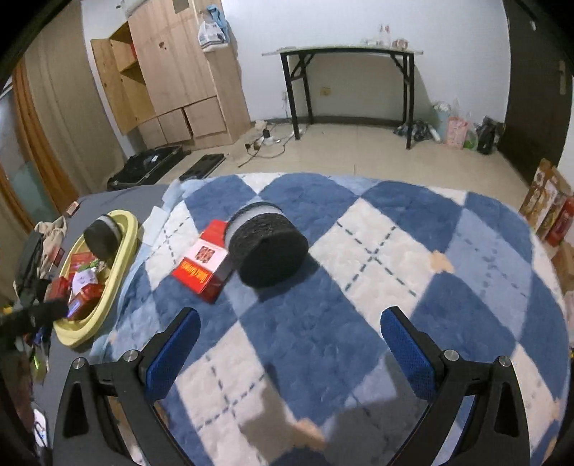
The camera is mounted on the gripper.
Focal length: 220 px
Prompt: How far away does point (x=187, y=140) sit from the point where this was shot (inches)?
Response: 68.1 inches

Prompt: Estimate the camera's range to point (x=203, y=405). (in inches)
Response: 6.5 inches

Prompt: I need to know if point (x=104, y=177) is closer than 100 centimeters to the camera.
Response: No

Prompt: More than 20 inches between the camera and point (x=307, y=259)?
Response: No

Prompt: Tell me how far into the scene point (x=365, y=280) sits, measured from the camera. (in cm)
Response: 21.9 centimeters

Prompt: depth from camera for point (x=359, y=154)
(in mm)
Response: 1289 millimeters

